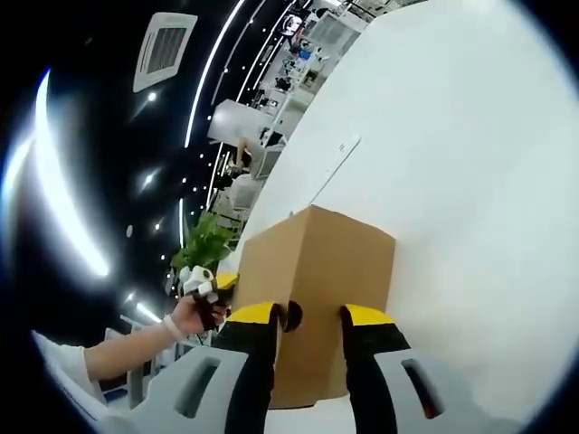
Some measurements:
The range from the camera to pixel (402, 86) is 20.5 cm.
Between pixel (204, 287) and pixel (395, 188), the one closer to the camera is pixel (395, 188).
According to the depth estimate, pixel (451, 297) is 9.6 cm from the camera.
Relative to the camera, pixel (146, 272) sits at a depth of 345.0 cm.
